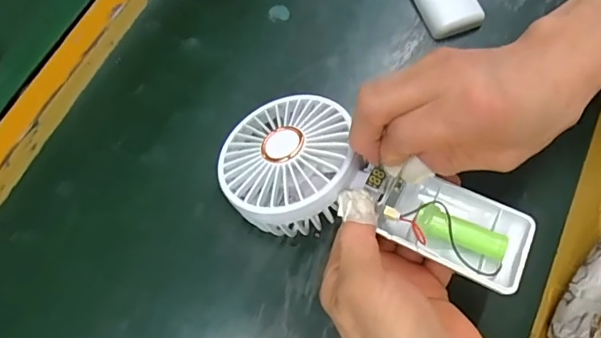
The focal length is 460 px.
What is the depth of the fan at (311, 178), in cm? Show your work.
Endpoints: (220, 149), (535, 233)
Real size: about 18.7 cm
Size in pixels = sqrt((535 - 220)^2 + (233 - 149)^2) = 326 px
Distance from the camera = focal length * real size / size in pixels = 460 * 18.7 / 326 = 26.4 cm
